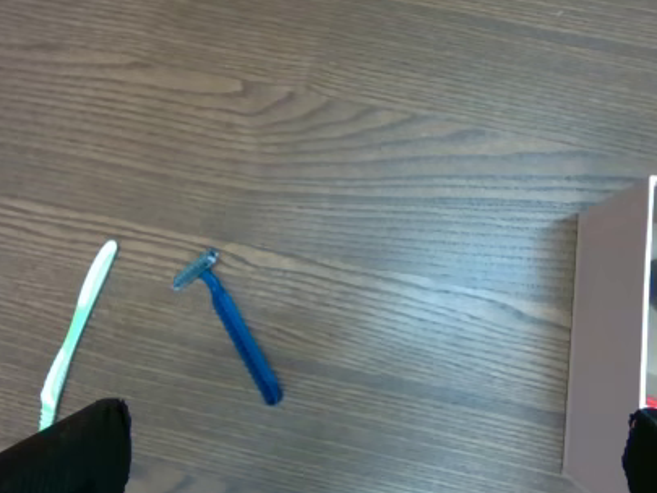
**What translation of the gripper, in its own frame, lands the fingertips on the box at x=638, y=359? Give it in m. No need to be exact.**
right: 0.13 metres / down: 0.10 metres / forward: 0.15 metres

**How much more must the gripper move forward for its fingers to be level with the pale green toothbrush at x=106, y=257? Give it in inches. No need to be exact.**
10 inches

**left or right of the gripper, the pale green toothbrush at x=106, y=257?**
left

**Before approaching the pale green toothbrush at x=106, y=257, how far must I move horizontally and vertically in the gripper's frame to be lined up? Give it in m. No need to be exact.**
left: 0.20 metres / down: 0.10 metres

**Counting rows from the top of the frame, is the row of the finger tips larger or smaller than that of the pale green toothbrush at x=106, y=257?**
larger

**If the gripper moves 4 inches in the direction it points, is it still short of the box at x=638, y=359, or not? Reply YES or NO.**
YES

